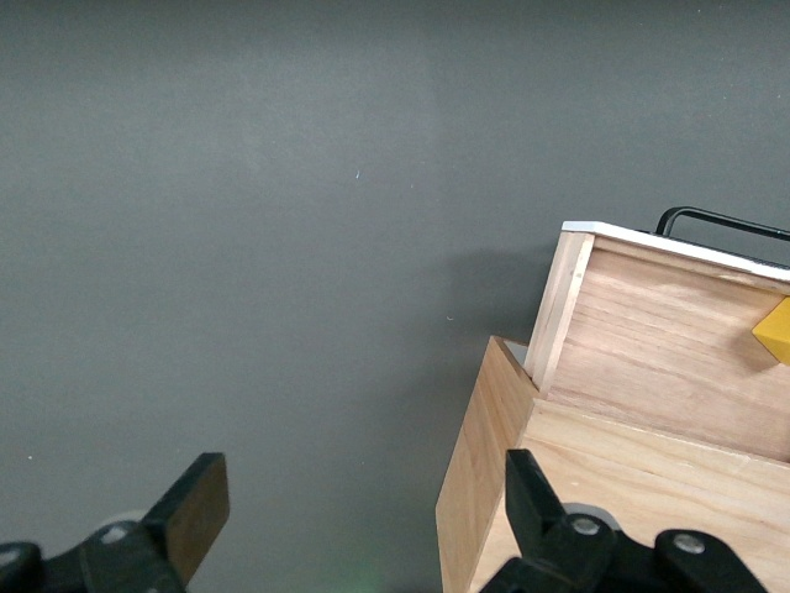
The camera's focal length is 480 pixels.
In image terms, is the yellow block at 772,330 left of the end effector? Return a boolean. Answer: false
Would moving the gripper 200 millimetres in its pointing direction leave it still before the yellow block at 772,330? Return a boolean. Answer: true
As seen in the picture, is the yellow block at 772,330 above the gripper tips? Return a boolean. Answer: true
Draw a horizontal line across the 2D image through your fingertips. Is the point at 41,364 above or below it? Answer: above
